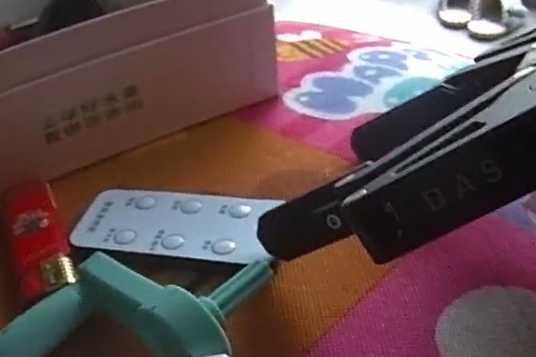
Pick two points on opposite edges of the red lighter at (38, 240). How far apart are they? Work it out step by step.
Actual span ~ 2.3 cm
Edge pixels: (8, 248), (66, 233)
Span in pixels = sqrt((66 - 8)**2 + (248 - 233)**2) = 60 px
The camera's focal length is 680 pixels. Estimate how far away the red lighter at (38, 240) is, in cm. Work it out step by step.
Depth = focal length * actual span / span in pixels = 680 * 2.3 / 60 = 26.1 cm
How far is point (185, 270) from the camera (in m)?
0.246
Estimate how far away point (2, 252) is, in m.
0.264
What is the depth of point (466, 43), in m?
1.628
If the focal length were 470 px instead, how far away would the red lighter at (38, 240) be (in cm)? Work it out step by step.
Depth = focal length * actual span / span in pixels = 470 * 2.3 / 60 = 18.0 cm
